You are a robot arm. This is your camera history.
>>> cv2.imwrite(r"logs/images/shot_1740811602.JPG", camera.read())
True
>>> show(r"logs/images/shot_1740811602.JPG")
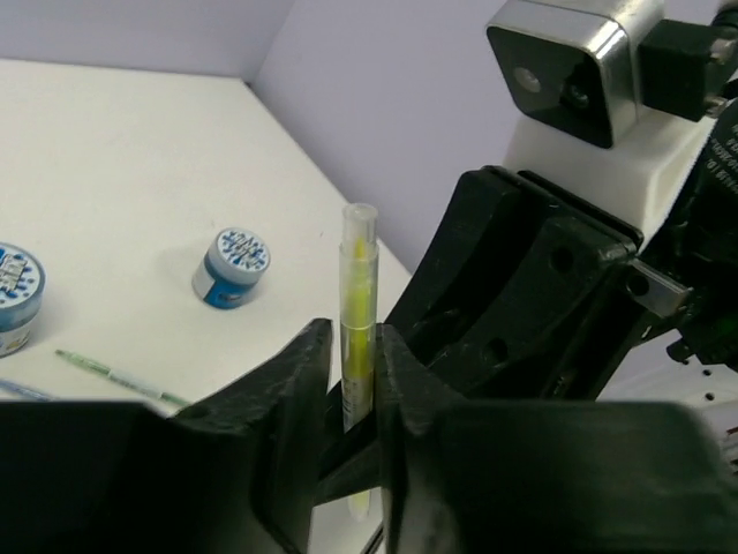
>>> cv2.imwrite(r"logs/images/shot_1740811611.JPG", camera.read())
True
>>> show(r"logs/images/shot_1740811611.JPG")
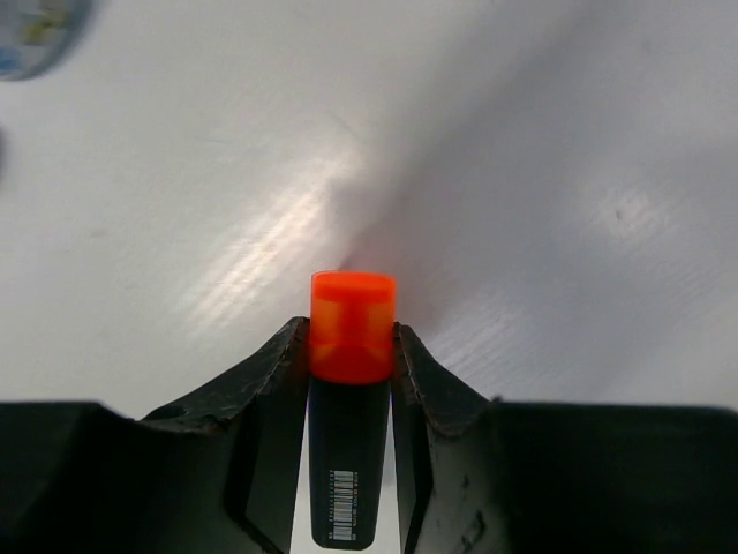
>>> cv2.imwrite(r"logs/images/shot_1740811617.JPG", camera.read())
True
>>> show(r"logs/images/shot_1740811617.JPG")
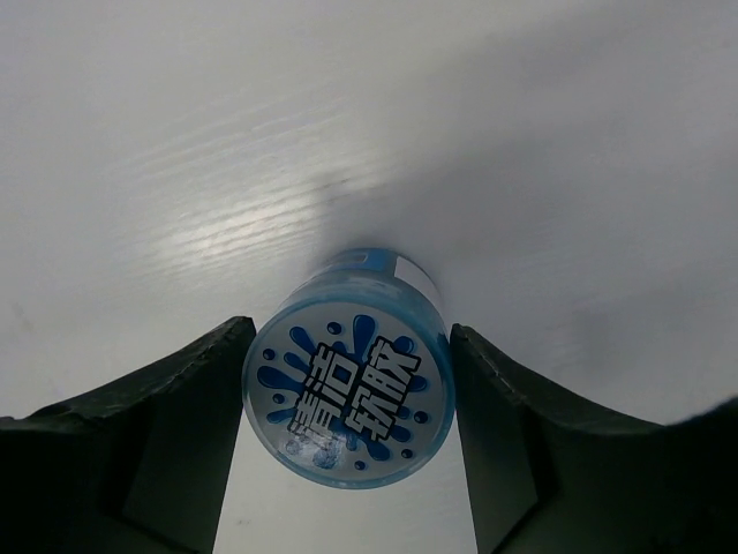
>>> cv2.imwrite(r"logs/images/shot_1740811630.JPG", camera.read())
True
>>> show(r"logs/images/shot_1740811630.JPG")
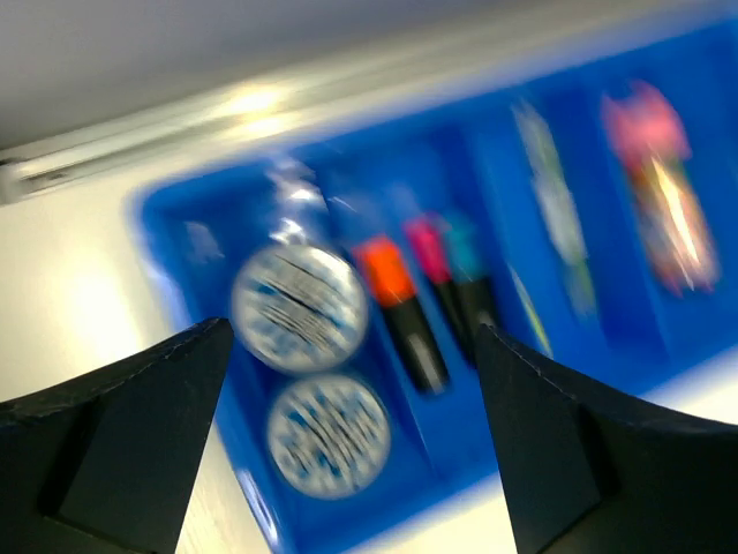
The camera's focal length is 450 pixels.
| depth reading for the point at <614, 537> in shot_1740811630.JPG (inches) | 3 |
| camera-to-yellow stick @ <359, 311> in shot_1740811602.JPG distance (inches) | 5 |
